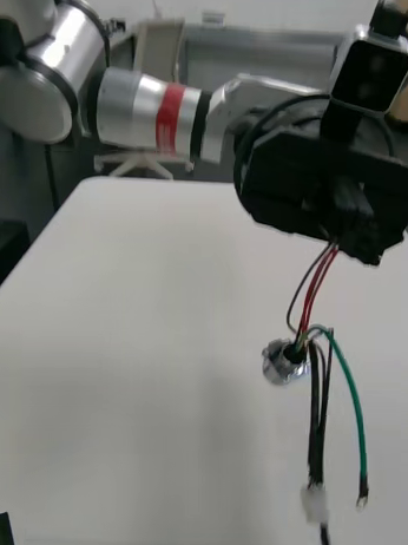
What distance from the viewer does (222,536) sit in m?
0.393

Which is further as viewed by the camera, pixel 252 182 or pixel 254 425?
pixel 254 425

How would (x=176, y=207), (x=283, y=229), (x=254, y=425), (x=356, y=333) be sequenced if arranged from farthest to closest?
(x=176, y=207), (x=356, y=333), (x=254, y=425), (x=283, y=229)

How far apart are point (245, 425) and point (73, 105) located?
37.8cm

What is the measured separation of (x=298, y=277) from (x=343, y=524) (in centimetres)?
44.4

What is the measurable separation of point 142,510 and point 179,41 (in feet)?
10.147

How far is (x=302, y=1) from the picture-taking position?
456.4 cm

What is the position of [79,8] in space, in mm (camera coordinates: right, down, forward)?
(-131, -278, 510)

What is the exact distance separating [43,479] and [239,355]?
0.911ft

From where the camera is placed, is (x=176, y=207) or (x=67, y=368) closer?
(x=67, y=368)

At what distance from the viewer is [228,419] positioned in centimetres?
51.1

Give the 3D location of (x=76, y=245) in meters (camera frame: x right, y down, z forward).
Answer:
(-0.232, -0.047, 0.860)

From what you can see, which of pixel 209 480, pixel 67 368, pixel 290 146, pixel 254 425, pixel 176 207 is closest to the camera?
pixel 290 146

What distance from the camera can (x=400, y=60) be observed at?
29.5 centimetres

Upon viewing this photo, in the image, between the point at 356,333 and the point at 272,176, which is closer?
the point at 272,176

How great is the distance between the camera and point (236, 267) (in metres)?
0.813

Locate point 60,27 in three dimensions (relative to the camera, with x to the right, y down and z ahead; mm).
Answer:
(-142, -244, 482)

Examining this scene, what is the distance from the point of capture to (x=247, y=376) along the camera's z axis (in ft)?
1.878

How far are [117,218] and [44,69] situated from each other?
524 millimetres

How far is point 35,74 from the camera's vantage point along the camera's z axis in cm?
45.0

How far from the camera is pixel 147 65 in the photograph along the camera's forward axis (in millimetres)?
2870

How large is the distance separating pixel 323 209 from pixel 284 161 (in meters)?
0.044

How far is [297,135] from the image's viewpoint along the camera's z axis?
1.009 ft
